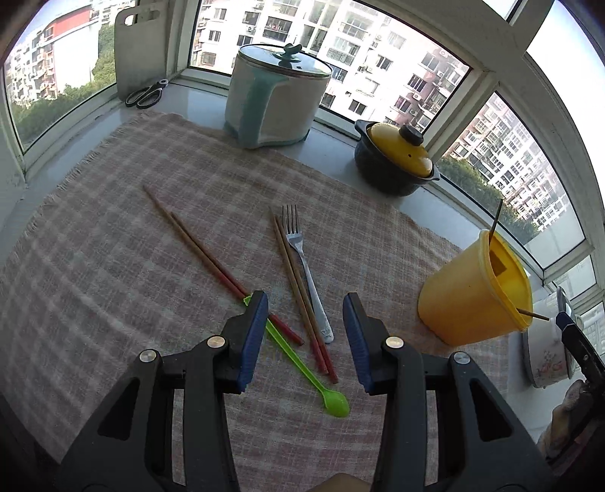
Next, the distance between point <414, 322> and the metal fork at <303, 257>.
18.9 cm

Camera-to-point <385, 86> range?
41.1 cm

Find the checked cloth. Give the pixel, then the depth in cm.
<114, 265>, 20.1 cm

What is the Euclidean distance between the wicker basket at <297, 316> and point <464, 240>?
no wicker basket in view

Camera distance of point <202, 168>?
31.4 cm

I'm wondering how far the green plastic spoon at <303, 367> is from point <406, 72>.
55.8 cm

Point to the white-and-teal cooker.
<276, 98>

